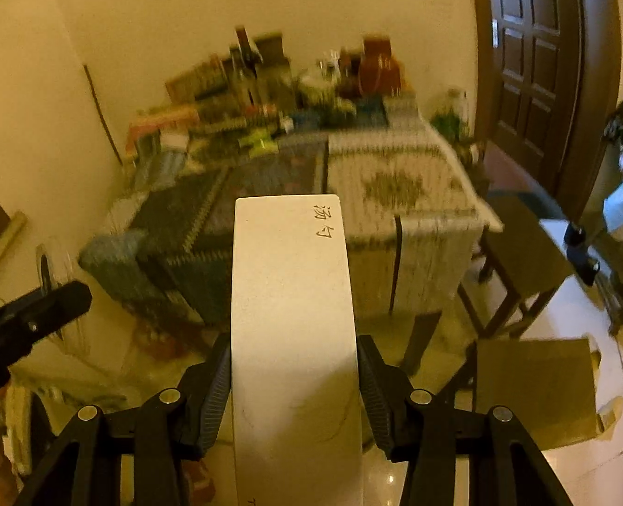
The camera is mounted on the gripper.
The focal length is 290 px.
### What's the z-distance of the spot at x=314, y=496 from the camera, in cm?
The depth is 7.9 cm.

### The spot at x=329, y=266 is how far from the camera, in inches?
About 4.8 in from the camera.

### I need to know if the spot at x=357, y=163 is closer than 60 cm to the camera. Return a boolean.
True

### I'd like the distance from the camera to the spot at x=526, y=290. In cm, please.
Approximately 53.1 cm.

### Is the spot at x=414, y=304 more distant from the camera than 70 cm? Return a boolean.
False

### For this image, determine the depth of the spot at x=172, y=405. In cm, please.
Roughly 6.5 cm from the viewpoint.

